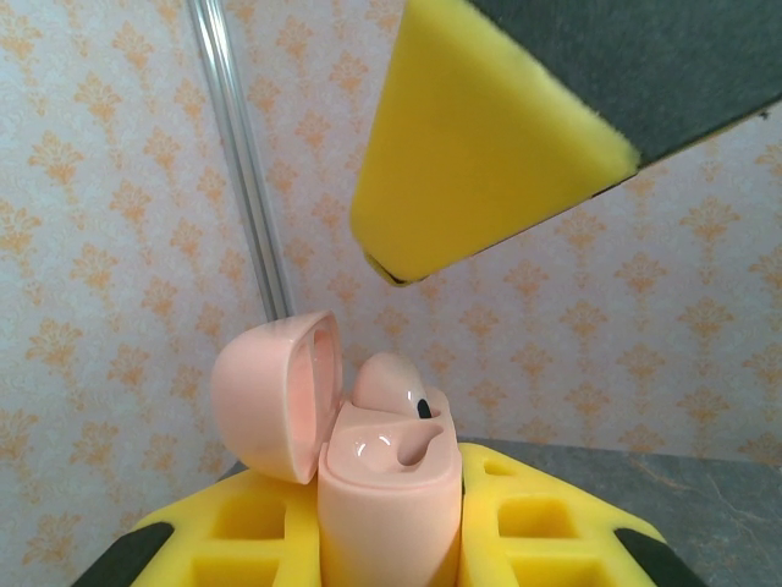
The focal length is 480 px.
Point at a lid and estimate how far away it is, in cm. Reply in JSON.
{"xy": [277, 373], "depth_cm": 7.2}
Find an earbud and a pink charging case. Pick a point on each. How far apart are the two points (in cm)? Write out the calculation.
Earbud: at (389, 385), depth ≈ 8.8 cm
Pink charging case: at (386, 465), depth ≈ 7.5 cm
Gap across the image ≈ 1.0 cm
Depth gap = 8.8 − 7.5 = 1.3 cm
Distance = √(gap across the image² + depth gap²) = √(1.0² + 1.3²) = 1.6 cm
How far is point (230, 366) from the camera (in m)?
0.074
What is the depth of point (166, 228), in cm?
63.5
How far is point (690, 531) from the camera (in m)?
0.487
